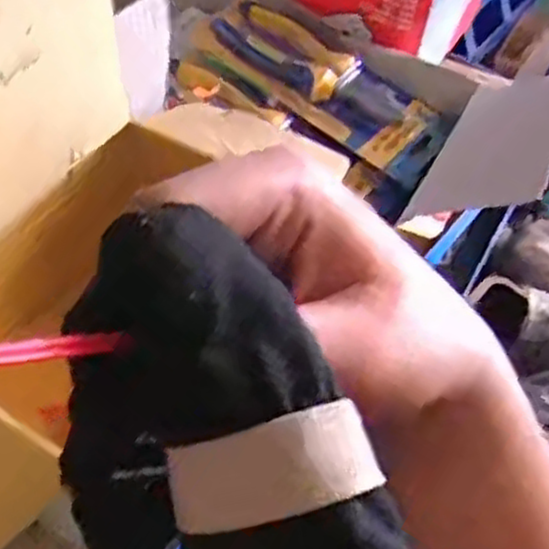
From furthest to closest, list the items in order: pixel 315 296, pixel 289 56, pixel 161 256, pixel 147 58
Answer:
1. pixel 289 56
2. pixel 147 58
3. pixel 315 296
4. pixel 161 256

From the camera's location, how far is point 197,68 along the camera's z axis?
0.587 meters

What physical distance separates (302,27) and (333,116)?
0.268 ft

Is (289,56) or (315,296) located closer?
(315,296)

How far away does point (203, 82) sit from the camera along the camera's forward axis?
0.584 m

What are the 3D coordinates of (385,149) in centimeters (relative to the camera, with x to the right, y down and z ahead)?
(7.7, -9.0, 57.3)

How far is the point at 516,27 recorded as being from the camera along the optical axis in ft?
4.708

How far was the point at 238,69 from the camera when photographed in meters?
0.590

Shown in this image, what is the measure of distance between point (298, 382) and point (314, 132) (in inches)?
16.58

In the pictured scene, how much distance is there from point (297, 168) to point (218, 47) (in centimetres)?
40.0

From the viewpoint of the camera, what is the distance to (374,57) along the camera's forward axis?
0.608m

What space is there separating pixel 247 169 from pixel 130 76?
0.902 feet

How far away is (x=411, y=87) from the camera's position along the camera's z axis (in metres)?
0.613

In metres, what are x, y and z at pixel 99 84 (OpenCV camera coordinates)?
(-0.101, -0.109, 0.442)

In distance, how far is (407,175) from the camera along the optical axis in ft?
1.886

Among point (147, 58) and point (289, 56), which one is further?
point (289, 56)

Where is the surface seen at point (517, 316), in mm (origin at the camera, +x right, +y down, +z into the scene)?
(352, 61, 1207)

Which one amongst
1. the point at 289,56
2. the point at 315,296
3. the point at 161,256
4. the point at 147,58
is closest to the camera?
the point at 161,256

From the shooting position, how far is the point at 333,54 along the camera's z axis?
0.598 metres

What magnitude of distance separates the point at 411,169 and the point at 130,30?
0.754 ft

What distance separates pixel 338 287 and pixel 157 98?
0.310 meters

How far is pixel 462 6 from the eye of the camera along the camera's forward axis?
0.667 m
